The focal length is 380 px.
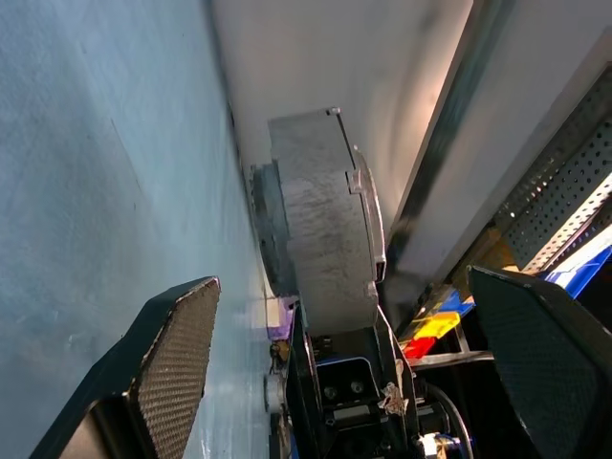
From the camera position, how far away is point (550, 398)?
7.3 cm

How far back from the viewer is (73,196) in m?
0.16

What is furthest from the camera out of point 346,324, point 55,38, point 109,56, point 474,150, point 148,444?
point 474,150

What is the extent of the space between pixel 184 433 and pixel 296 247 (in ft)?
0.17

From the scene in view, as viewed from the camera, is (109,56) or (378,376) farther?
(109,56)

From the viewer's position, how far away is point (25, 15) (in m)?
0.14

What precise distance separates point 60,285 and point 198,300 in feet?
0.29

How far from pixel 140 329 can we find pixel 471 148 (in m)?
0.85

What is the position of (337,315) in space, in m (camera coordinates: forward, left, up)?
(0.115, -0.009, -0.026)

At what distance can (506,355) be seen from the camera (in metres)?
0.09

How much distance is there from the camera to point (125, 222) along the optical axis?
0.21 m

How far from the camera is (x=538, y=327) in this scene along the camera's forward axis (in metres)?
0.07

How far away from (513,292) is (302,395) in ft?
0.32

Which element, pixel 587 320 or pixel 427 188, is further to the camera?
pixel 427 188

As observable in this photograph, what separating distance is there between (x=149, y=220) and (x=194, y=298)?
0.602 ft

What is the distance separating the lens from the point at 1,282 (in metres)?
0.11

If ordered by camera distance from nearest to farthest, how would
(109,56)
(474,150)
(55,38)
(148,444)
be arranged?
(148,444) < (55,38) < (109,56) < (474,150)

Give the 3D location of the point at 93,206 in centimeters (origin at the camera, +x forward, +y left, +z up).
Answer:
(17.7, 10.1, 1.2)

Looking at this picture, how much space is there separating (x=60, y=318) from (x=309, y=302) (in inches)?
4.01

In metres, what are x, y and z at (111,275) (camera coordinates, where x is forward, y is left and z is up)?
(0.189, 0.099, -0.023)

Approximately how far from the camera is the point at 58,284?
144mm

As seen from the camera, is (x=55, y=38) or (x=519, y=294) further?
(x=55, y=38)

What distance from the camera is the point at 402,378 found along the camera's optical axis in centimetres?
15.8
